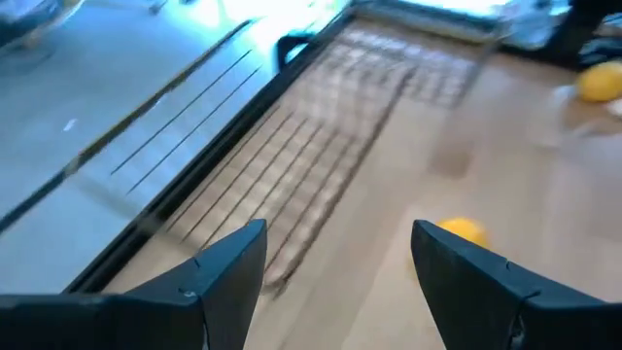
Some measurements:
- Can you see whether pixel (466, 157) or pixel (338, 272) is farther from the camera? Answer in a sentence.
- The farther one is pixel (466, 157).
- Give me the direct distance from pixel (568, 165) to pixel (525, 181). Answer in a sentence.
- My estimate is 0.064 m.
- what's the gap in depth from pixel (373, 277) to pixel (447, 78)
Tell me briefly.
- About 0.172 m.
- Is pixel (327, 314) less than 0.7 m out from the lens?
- Yep.
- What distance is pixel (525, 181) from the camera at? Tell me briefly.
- 0.377 m, roughly.
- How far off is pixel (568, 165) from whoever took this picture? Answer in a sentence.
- It's 0.387 m away.
